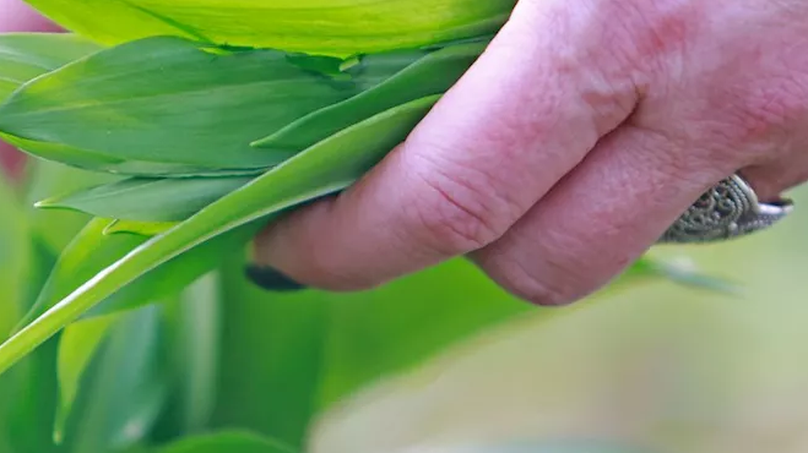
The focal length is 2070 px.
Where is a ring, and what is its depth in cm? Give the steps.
Position in the image: (725, 214)
Edge pixels: (657, 241), (787, 201)
Apparent span = √((787 − 657)² + (241 − 201)²) = 136 px
True span ≈ 2.1 cm
Depth = focal length × true span ÷ apparent span = 2070 × 2.1 ÷ 136 = 32.0 cm
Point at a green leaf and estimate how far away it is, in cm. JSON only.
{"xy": [291, 1], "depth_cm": 28.6}
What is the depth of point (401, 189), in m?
0.293
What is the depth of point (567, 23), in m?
0.278
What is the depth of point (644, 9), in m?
0.276
